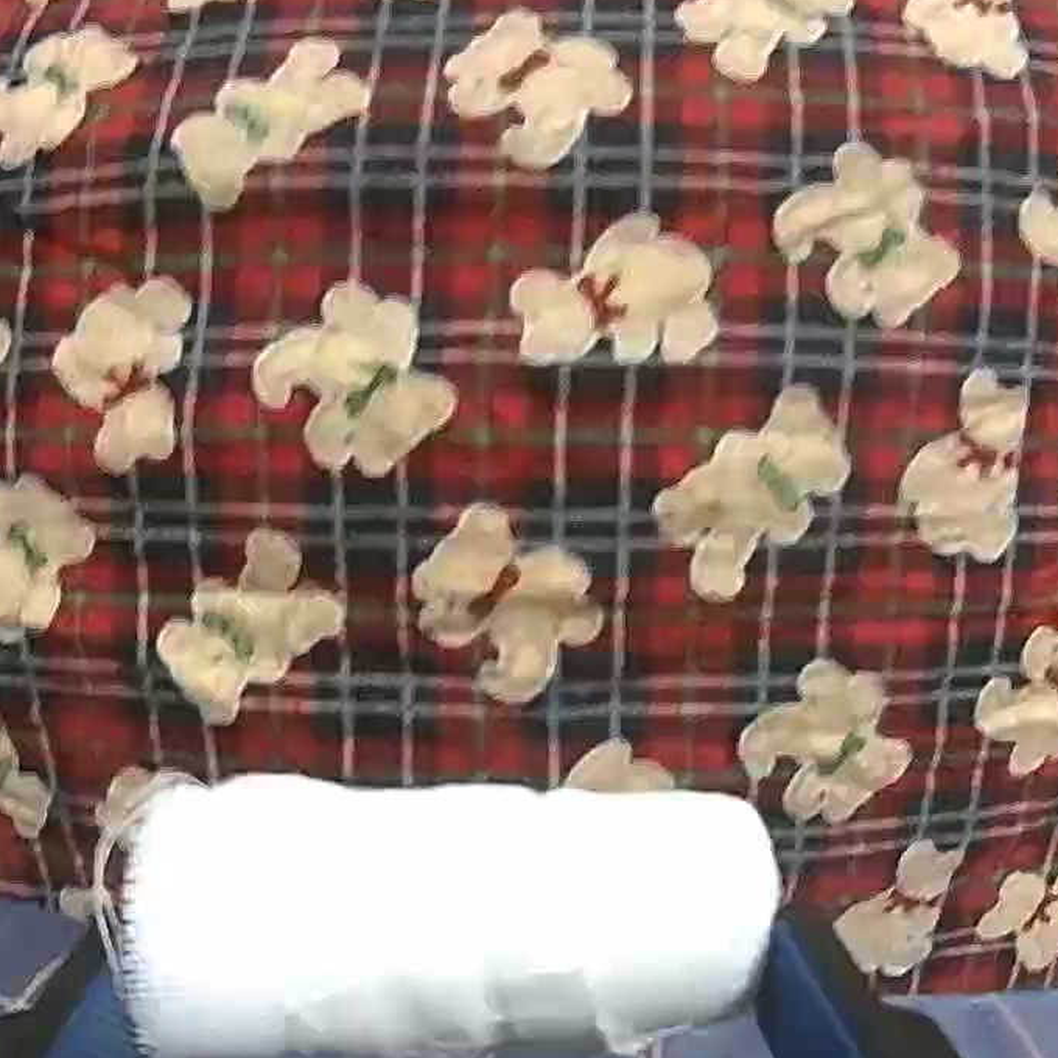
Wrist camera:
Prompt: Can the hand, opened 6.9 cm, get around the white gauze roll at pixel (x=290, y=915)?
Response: yes

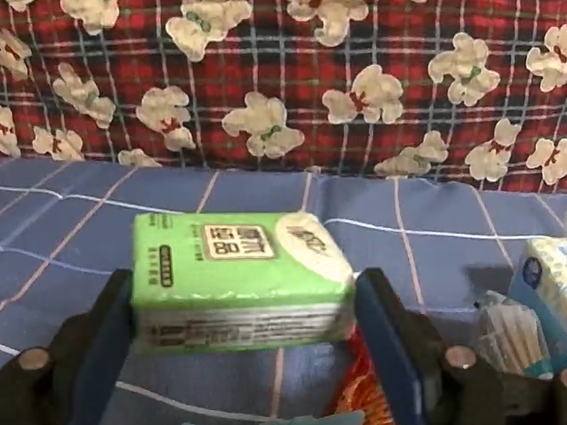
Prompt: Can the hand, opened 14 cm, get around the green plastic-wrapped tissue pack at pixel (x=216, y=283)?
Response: yes

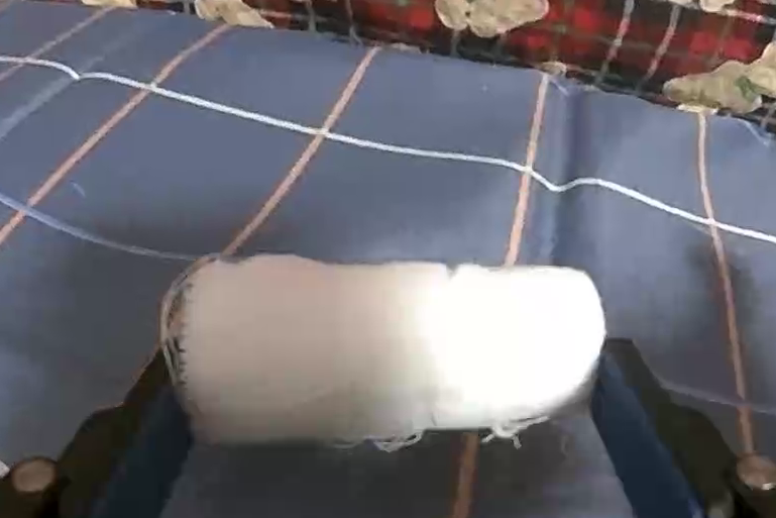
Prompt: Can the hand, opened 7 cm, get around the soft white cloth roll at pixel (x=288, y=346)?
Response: yes

